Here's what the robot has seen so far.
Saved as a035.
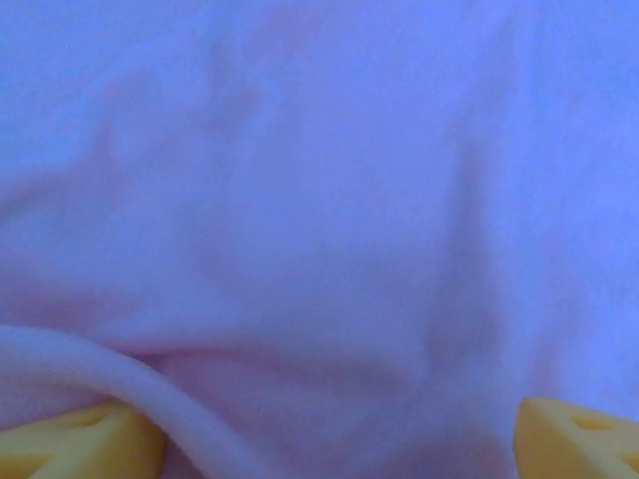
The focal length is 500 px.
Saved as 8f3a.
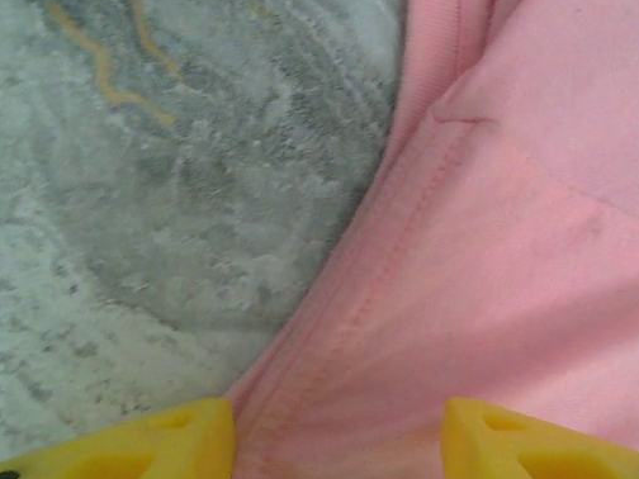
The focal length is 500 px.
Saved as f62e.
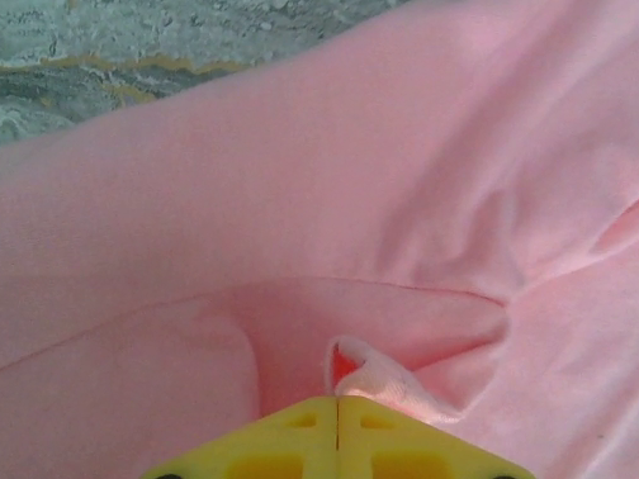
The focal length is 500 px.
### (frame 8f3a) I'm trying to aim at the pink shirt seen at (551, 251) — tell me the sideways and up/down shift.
Right 51 millimeters and up 18 millimeters.

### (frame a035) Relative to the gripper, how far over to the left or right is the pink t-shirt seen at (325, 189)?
Left 3 millimeters.

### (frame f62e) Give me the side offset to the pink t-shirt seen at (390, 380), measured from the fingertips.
Right 13 millimeters.

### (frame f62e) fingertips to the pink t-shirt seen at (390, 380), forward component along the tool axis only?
26 millimeters.

